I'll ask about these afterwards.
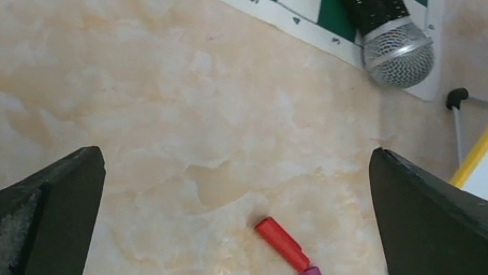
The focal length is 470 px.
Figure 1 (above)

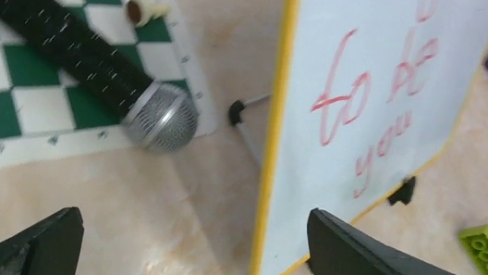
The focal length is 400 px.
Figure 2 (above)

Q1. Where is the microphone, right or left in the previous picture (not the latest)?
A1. right

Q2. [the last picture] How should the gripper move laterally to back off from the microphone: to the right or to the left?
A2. right

